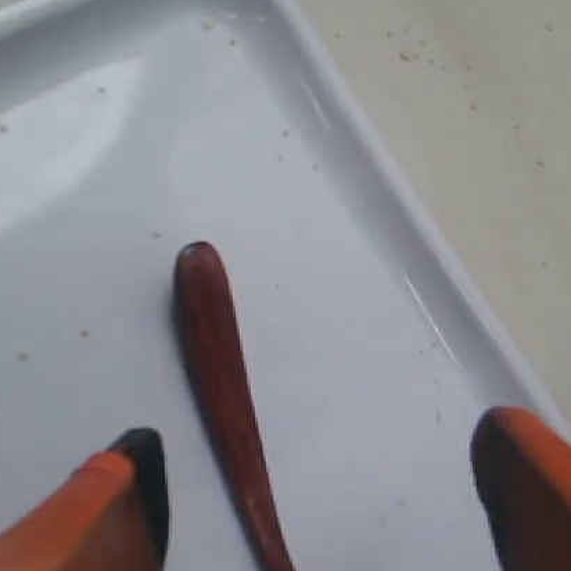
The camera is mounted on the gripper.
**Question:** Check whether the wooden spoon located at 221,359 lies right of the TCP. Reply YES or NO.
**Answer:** NO

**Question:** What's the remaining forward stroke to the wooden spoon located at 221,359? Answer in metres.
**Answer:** 0.063 m

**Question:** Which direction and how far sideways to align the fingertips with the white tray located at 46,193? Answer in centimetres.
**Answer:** left: 7.1 cm

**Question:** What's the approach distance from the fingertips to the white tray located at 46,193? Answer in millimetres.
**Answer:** 72 mm

